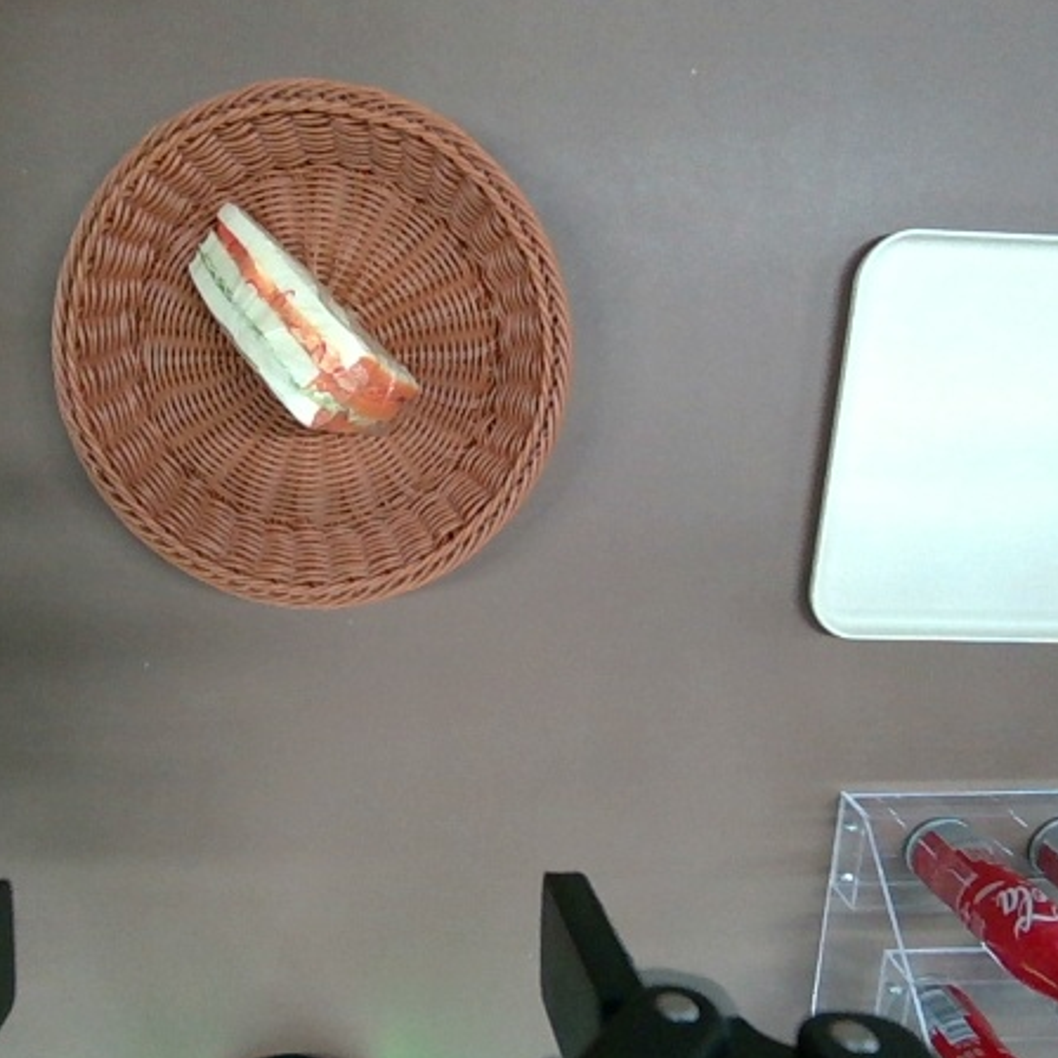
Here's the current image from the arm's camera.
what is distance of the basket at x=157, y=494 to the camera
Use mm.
556
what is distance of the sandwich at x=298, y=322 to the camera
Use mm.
492
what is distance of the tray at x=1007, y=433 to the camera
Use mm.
598
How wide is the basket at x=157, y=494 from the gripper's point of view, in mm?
294
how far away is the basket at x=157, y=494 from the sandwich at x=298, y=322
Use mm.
146
